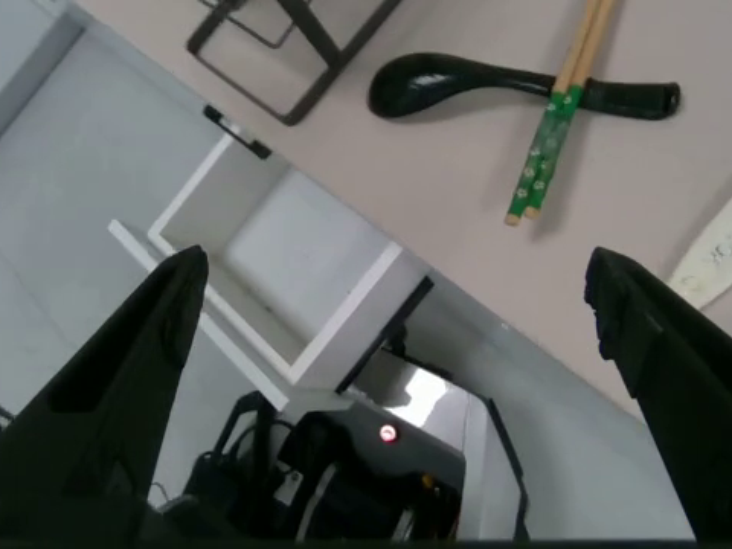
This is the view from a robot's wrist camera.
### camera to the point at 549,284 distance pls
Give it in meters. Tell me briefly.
The camera is 0.26 meters from the point at 549,284.

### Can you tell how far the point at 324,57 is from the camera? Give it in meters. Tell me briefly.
0.31 meters.

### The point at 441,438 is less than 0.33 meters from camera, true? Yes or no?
No.

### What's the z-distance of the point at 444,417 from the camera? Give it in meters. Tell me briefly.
Estimated at 0.79 meters.

